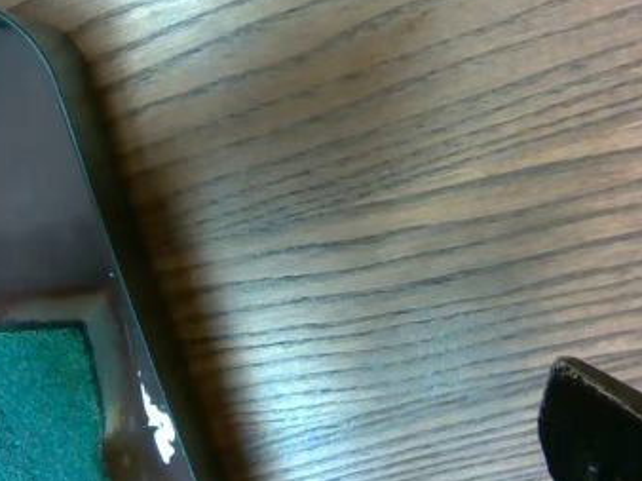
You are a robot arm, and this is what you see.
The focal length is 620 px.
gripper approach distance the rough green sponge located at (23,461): 2.0 in
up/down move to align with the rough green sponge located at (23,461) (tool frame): down: 3.0 in
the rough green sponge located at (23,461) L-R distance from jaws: left: 2.4 in
